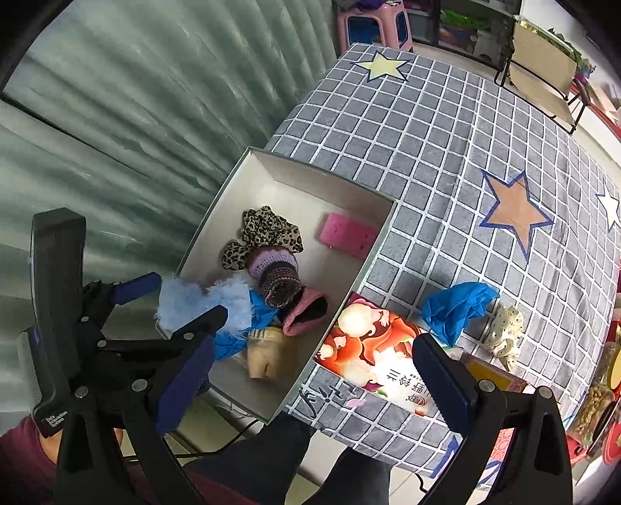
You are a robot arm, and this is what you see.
the crumpled blue plastic glove seen at [456, 307] z-depth (meters):
0.214
camera-to-pixel [397, 402] distance (meters):
0.225
the grey checked tabletop seen at [426, 128] distance from lens (meters):
0.324
range delta pixel [222, 375] minus pixel [441, 317] (meters):
0.047
the cream dotted fabric scrunchie seen at [502, 331] camera range (meters):
0.211
the colourful printed tissue pack seen at [382, 357] distance from lens (meters):
0.236
